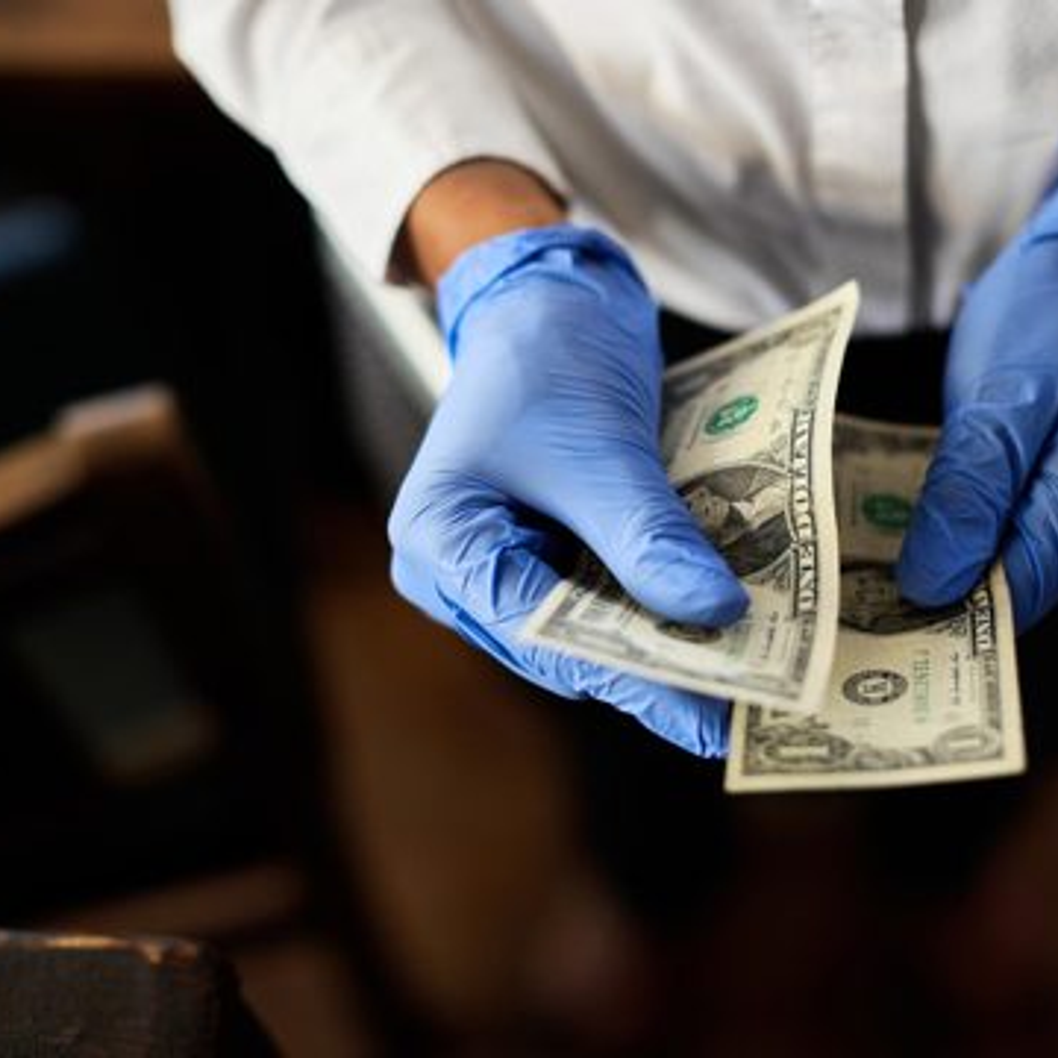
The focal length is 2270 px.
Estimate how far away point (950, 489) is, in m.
0.520
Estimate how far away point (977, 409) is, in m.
0.534
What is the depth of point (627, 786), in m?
0.763
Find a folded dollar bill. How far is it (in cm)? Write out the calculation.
Position in the image: (742, 512)
Edges: (680, 686), (850, 283)
Size in pixels = √((850 − 680)² + (686 − 283)²) = 437 px
Physical size ≈ 10.1 cm
Distance from the camera = focal length × physical size / size in pixels = 2270 × 10.1 / 437 = 52.5 cm
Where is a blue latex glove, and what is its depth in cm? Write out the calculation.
Position in the image: (556, 462)
Edges: (515, 233), (598, 697)
Size in pixels = √((598 − 515)² + (697 − 233)²) = 471 px
Physical size ≈ 10.8 cm
Distance from the camera = focal length × physical size / size in pixels = 2270 × 10.8 / 471 = 52.1 cm
